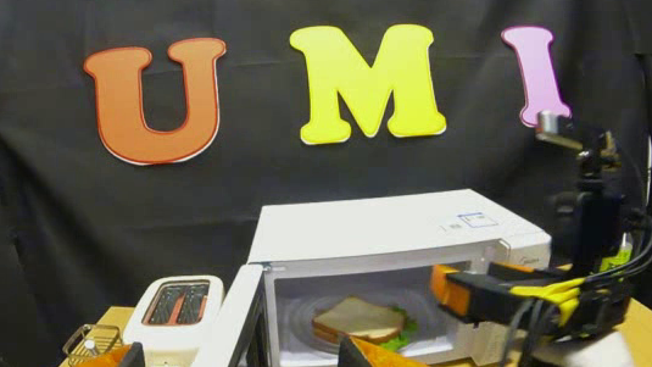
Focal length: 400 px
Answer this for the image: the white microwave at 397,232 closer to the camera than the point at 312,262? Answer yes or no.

No.

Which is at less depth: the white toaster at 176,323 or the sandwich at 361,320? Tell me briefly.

The white toaster sits closer.

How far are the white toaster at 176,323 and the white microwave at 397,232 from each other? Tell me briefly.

Estimated: 0.32 meters.

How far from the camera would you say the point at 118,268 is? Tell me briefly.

Close to 0.75 meters.

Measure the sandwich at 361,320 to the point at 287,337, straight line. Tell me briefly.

About 0.12 meters.

